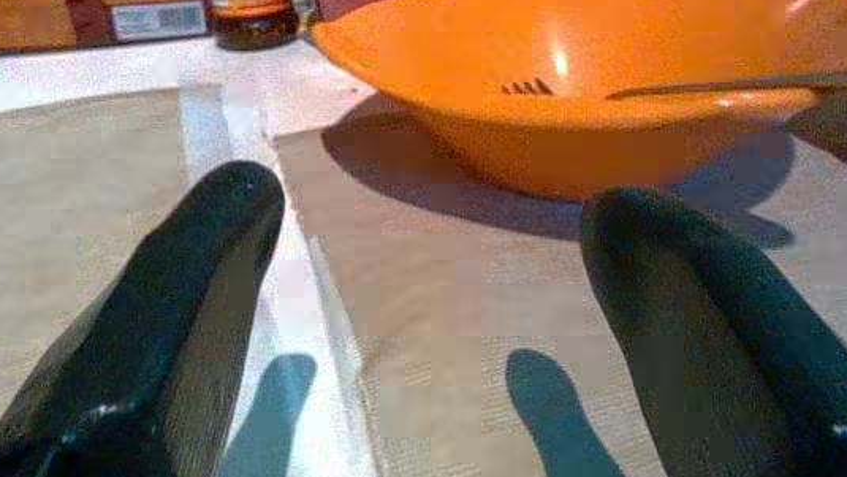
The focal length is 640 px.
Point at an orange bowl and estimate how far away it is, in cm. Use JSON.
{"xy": [602, 72], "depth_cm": 30.3}
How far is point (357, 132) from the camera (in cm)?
30.2
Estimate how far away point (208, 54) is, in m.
0.44
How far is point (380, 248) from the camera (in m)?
0.22
